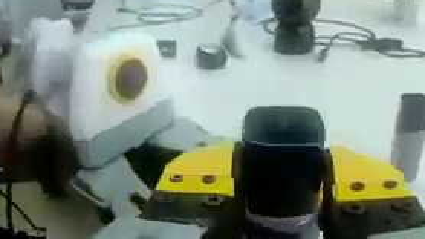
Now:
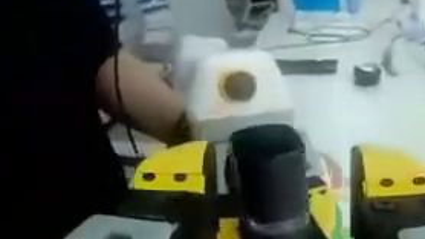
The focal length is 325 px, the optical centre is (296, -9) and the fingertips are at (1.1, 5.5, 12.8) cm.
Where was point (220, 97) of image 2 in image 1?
[109, 92]
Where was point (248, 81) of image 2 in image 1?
[139, 71]
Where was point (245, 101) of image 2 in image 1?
[135, 96]
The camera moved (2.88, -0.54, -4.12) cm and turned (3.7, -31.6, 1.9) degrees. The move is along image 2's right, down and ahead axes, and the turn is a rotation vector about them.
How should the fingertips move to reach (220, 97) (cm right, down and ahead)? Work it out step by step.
Match in image 1: (109, 92)
Lens distortion: too large to triangulate
Estimated depth ≈ 18.5 cm
Right of the camera ≈ -4.6 cm
Down from the camera ≈ 6.4 cm
From the fingertips = (right, down, depth) − fingertips = (-4.6, 6.4, 18.5) − (1.1, 5.5, 12.8) = (-5.7, 0.9, 5.7) cm
Between the fingers? no
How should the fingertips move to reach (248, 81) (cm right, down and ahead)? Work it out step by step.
Match in image 1: (139, 71)
Lens distortion: too large to triangulate
Estimated depth ≈ 19.7 cm
Right of the camera ≈ -3.0 cm
Down from the camera ≈ 5.7 cm
From the fingertips = (right, down, depth) − fingertips = (-3.0, 5.7, 19.7) − (1.1, 5.5, 12.8) = (-4.1, 0.2, 6.9) cm
Between the fingers? no
